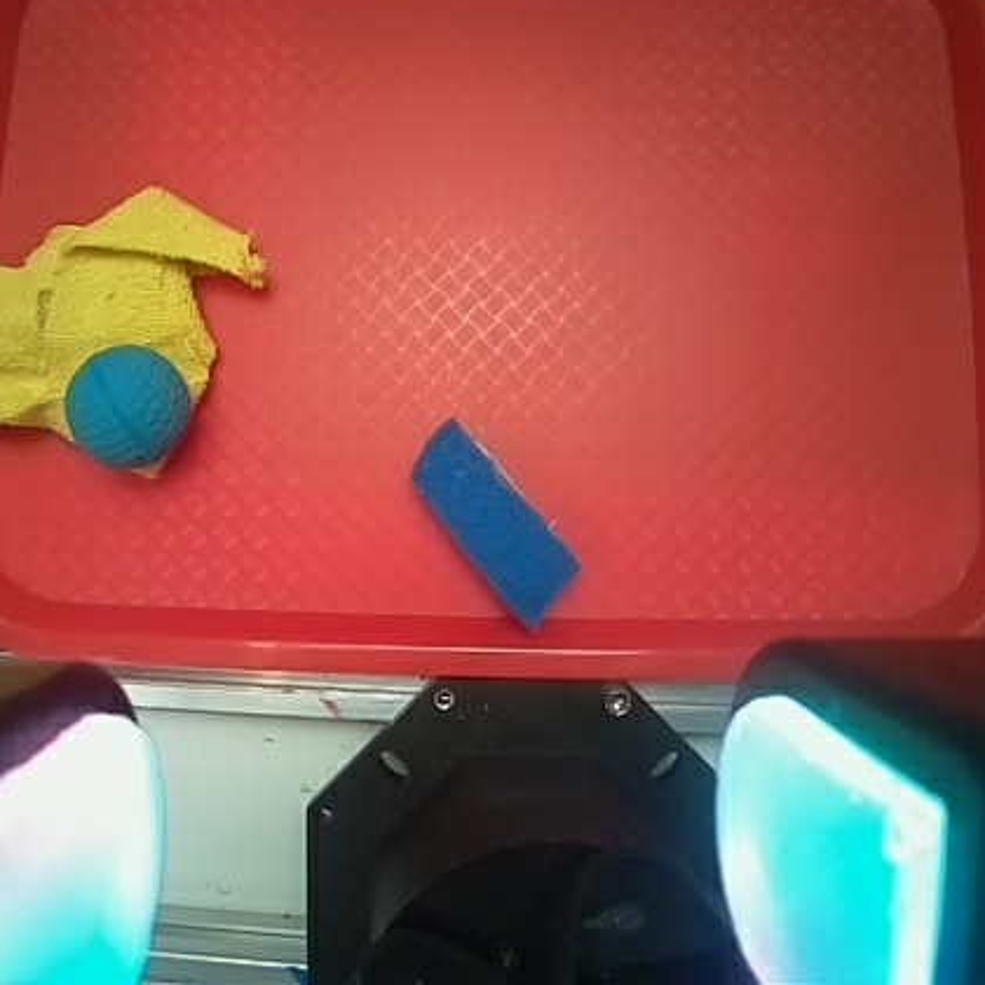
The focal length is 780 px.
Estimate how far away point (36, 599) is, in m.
0.281
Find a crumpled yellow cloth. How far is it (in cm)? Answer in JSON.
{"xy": [50, 320], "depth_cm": 27.1}
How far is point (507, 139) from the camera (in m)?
0.293
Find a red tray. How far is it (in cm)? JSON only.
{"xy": [756, 139], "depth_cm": 29.1}
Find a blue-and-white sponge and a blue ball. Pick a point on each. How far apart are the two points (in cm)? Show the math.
Blue-and-white sponge: at (493, 519), depth ≈ 26.3 cm
Blue ball: at (127, 406), depth ≈ 24.0 cm
Gap in the image plane ≈ 12.2 cm
Depth gap = 26.3 − 24.0 = 2.3 cm
Total distance = √(gap in the image plane² + depth gap²) = √(12.2² + 2.3²) = 12.4 cm
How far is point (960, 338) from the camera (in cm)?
28.2
